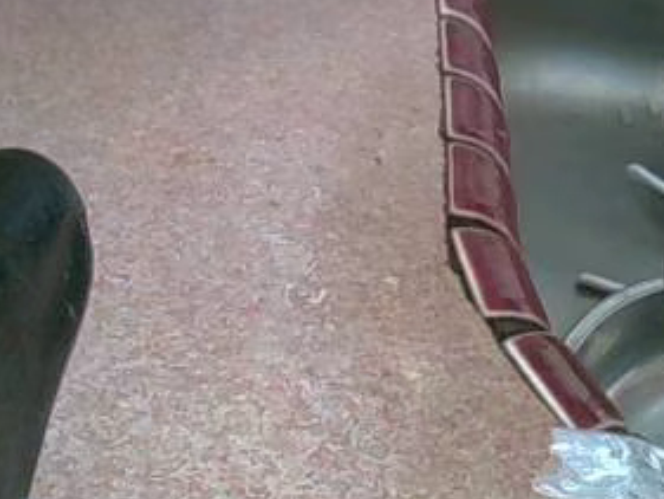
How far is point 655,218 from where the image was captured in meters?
0.392

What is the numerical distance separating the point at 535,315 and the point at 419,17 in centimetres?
8.4

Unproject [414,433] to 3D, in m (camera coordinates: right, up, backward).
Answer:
(0.012, -0.026, -0.138)

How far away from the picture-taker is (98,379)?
139 millimetres

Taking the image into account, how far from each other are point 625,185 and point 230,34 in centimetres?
25.1

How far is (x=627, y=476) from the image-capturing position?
0.099m

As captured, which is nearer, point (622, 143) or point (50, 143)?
point (50, 143)

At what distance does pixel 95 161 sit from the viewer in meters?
0.167

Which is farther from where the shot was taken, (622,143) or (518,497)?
(622,143)

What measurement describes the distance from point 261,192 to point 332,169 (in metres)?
0.015

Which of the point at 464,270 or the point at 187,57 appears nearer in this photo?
the point at 464,270

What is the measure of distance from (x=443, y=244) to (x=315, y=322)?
2.9 centimetres

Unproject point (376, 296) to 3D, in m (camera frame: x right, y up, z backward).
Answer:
(0.007, -0.007, -0.155)

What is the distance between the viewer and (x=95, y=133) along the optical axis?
172 millimetres

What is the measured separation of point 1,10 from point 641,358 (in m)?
0.245

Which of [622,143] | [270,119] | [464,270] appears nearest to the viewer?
[464,270]

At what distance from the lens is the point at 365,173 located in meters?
0.174

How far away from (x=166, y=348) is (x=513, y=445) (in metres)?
0.052

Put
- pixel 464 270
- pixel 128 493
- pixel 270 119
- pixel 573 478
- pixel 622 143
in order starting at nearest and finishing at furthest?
pixel 573 478, pixel 128 493, pixel 464 270, pixel 270 119, pixel 622 143

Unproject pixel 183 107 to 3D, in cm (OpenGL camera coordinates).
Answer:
(-2.8, 2.7, -17.9)

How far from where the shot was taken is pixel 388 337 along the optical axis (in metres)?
0.150

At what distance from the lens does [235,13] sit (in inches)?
7.91

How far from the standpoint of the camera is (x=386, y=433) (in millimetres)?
138
